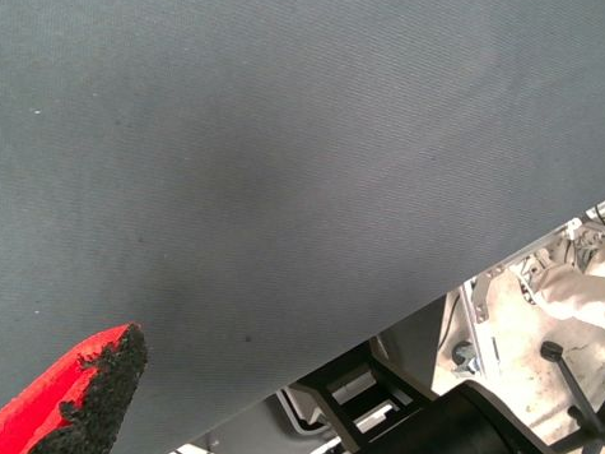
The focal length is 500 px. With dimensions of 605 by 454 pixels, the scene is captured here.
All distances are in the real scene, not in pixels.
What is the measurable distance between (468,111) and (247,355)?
0.127 metres

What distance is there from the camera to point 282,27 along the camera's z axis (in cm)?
16.2

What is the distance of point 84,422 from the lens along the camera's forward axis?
76mm

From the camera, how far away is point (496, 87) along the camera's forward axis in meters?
0.194

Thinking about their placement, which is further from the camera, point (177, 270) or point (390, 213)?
point (390, 213)

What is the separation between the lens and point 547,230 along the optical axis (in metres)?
0.219

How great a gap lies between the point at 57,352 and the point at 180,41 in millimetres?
105

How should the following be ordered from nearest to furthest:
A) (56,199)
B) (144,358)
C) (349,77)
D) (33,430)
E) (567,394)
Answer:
(33,430)
(144,358)
(56,199)
(349,77)
(567,394)

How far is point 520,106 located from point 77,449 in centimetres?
19.5

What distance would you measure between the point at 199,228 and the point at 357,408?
2.142 feet

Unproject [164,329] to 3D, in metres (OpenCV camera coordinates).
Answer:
(-0.047, 0.035, 0.173)

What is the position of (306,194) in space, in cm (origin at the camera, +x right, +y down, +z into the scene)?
(0.2, -1.2, 17.9)

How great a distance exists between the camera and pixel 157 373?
17.5 cm

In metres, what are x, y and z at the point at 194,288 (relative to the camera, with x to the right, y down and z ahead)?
(-0.037, 0.021, 0.173)

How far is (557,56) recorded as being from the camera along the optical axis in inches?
7.85

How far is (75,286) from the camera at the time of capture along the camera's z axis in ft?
0.527

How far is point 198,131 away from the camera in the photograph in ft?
0.530

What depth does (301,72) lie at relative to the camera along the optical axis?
168mm

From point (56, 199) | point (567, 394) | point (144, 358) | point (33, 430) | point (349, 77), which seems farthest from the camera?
point (567, 394)

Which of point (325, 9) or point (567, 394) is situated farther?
point (567, 394)

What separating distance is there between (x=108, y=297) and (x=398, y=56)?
0.129 meters

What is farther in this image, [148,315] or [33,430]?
[148,315]
